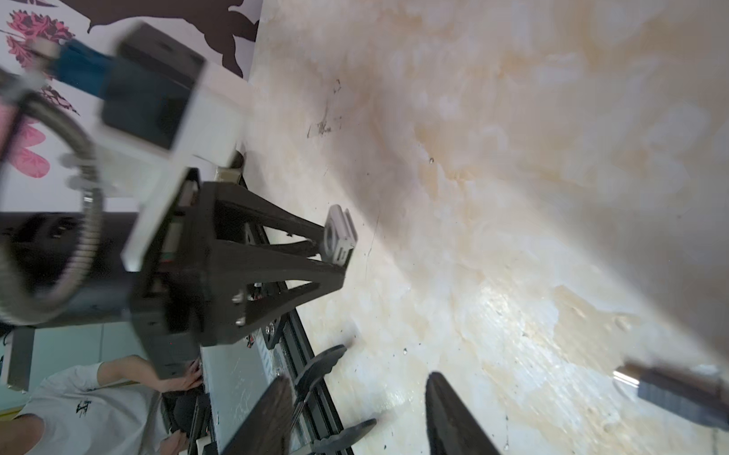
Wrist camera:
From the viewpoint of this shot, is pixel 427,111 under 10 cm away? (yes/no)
No
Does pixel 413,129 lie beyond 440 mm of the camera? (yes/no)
No
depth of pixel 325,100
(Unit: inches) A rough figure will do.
It's about 12 in away.
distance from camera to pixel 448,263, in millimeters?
Close to 186 mm.
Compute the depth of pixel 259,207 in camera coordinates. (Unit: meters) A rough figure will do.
The depth is 0.19 m.
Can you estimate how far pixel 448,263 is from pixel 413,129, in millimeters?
Estimated: 88 mm.
